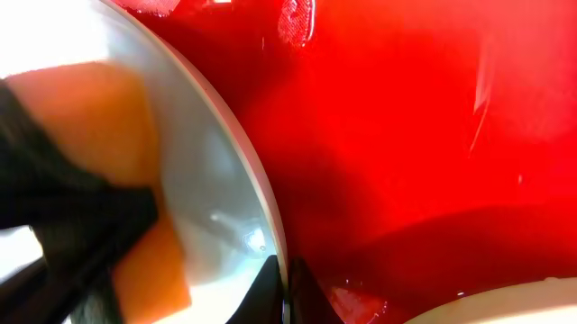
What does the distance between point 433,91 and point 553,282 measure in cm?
5.2

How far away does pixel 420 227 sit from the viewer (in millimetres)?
78

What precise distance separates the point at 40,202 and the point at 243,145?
5.6 centimetres

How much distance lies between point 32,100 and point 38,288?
50 mm

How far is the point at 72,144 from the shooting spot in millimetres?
78

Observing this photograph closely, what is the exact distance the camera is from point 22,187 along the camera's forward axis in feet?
0.24

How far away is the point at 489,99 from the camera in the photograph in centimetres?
6.5

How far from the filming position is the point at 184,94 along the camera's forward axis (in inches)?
3.58

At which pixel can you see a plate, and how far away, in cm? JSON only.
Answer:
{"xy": [209, 180], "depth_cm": 9.9}

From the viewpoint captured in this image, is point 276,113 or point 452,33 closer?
point 452,33

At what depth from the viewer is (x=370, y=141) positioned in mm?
77

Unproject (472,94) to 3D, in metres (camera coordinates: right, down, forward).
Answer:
(0.042, -0.015, 0.066)

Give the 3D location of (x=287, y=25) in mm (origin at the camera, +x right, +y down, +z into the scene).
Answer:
(0, -36, 78)

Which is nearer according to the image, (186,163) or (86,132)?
(86,132)

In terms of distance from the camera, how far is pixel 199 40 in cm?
8.8

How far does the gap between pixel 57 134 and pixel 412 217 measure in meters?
0.10

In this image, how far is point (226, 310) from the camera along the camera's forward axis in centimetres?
11.2
